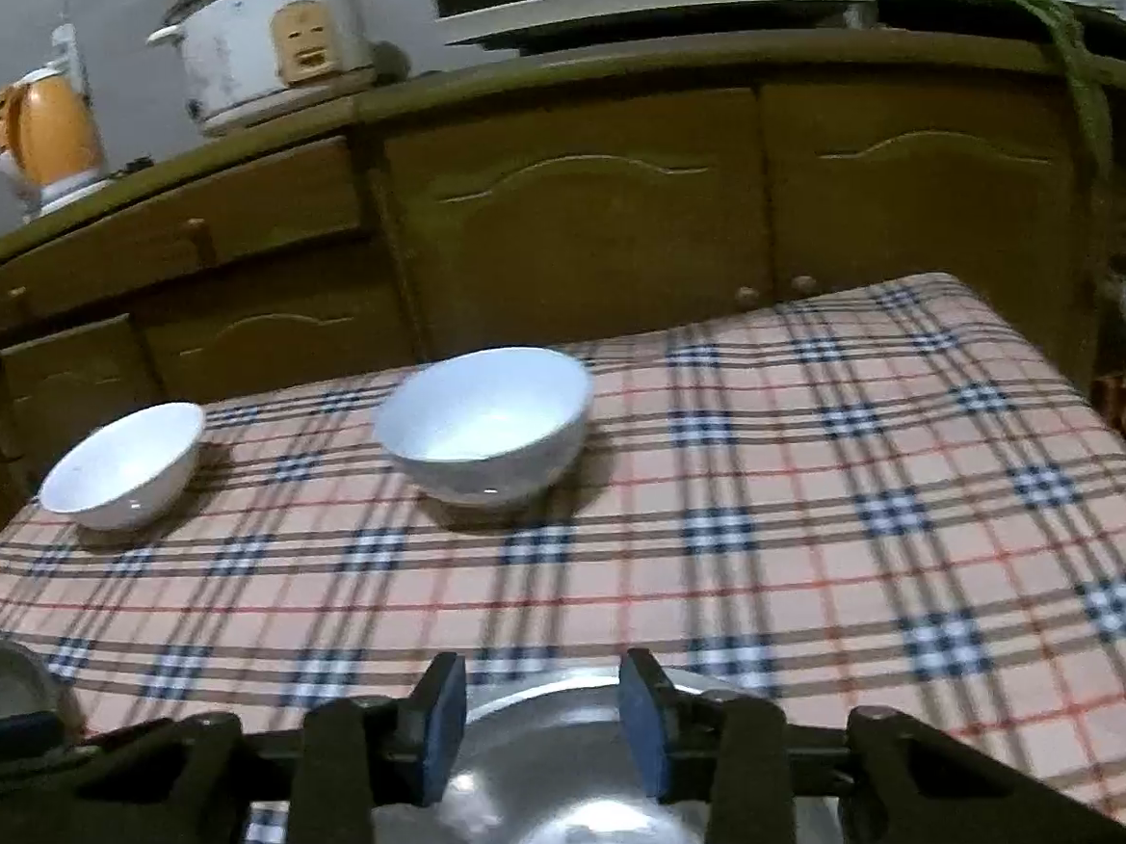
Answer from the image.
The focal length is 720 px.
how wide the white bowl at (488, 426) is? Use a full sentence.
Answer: Side to side, the width of the white bowl at (488, 426) is about 12.6cm.
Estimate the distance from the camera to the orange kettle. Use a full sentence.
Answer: In camera coordinates, the orange kettle has a depth of 76.8cm.
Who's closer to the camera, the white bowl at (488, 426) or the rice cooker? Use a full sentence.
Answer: Between the rice cooker and the white bowl at (488, 426), the nearer to the camera turns out to be the white bowl.
